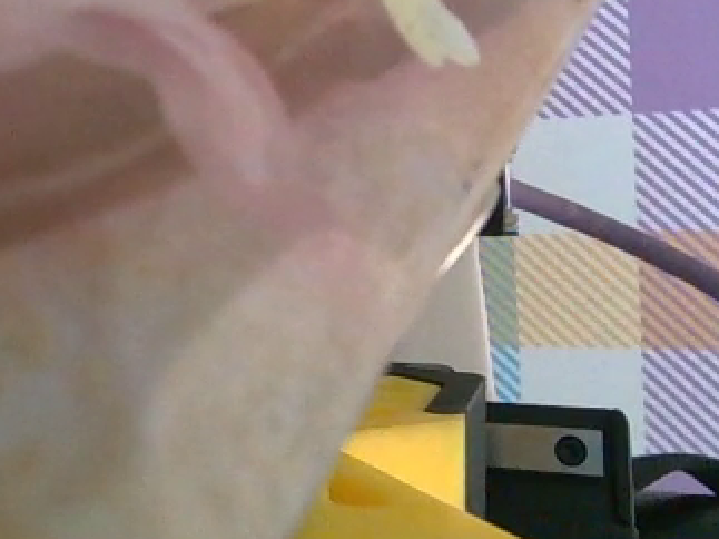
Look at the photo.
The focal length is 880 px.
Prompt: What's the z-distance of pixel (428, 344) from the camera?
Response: Approx. 20.2 centimetres

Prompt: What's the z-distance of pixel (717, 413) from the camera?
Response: Approx. 70.7 centimetres

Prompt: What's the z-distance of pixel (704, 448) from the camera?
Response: Approx. 71.3 centimetres

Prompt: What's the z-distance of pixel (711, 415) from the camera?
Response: Approx. 70.9 centimetres

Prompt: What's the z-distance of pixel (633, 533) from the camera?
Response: Approx. 18.5 centimetres

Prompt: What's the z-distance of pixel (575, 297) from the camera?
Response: Approx. 71.2 centimetres

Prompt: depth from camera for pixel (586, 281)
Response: Approx. 70.8 centimetres

